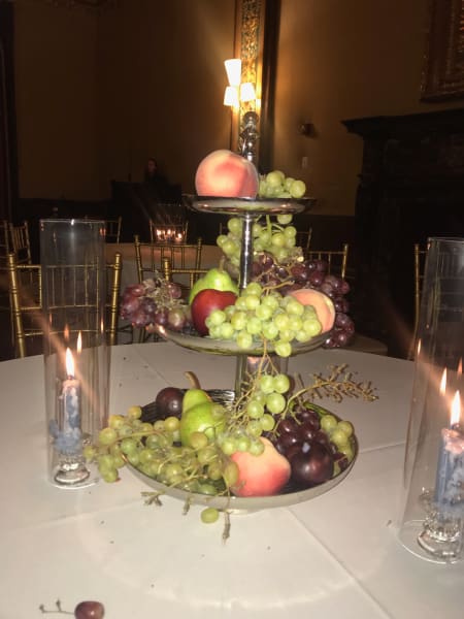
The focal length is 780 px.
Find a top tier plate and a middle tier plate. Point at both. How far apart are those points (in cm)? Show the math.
Top tier plate: pixel (249, 205), depth ≈ 94.2 cm
Middle tier plate: pixel (231, 344), depth ≈ 92.4 cm
Difference in the image plane ≈ 16.8 cm
Depth difference = 94.2 - 92.4 = 1.8 cm
Distance = √(difference in the image plane² + depth difference²) = √(16.8² + 1.8²) = 16.9 cm
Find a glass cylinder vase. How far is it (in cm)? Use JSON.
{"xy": [73, 344], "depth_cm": 97.5}
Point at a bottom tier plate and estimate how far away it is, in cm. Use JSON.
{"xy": [243, 501], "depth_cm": 82.8}
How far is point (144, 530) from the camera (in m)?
0.867
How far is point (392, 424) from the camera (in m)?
1.165
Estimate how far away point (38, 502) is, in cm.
90.7
